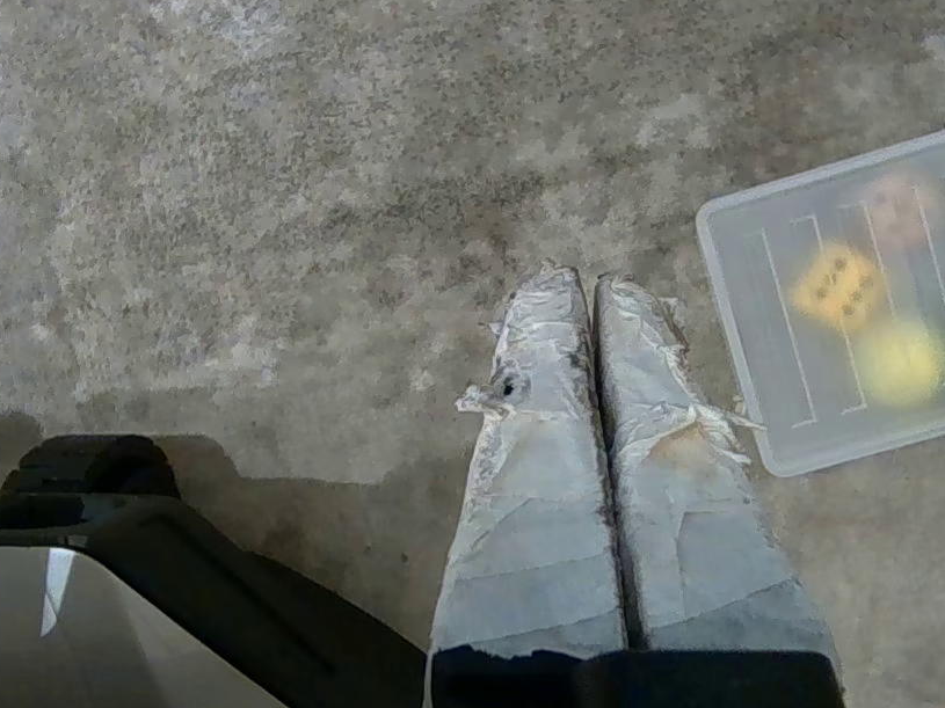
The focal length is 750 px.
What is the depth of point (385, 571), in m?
0.59
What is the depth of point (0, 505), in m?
0.37
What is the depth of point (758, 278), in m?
0.49
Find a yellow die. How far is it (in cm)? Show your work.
Location: (837, 296)
Edge pixels: (809, 267), (873, 312)
Span in the image = sqrt((873 - 809)**2 + (312 - 267)**2) = 78 px
Actual span ~ 5.3 cm
Depth = focal length * actual span / span in the image = 750 * 5.3 / 78 = 51.0 cm
